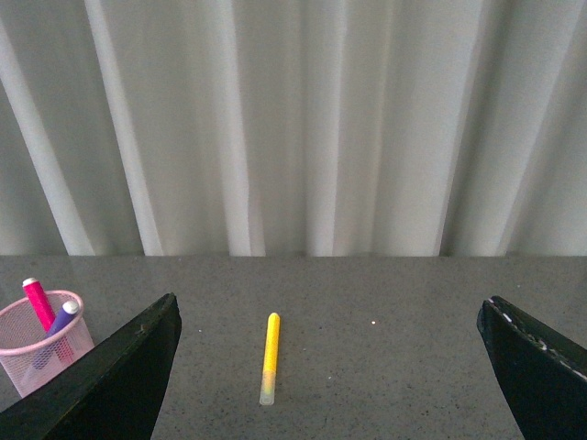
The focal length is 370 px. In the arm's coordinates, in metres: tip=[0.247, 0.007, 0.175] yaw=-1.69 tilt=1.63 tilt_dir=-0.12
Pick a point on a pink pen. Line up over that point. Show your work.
Pink pen: at (33, 289)
Going straight down, the gripper lands: below the image
Offset right in the image ~ -0.298 m
Offset up in the image ~ 0.239 m
Image right, in the arm's axes = (cos(yaw), sin(yaw)) = (cos(-1.69), sin(-1.69)) = (-0.119, -0.993)
Image up, in the arm's axes = (-sin(yaw), cos(yaw)) = (0.993, -0.119)
Move = offset right * image right + offset up * image up = -0.298 * (-0.119, -0.993) + 0.239 * (0.993, -0.119) = (0.273, 0.267) m
Goal = tip + move = (0.247, 0.007) + (0.273, 0.267) = (0.520, 0.274) m
Distance to move = sqrt(0.273**2 + 0.267**2) = 0.382 m
Lined up before moving (within 0.02 m)? 0.382 >= 0.02, so no
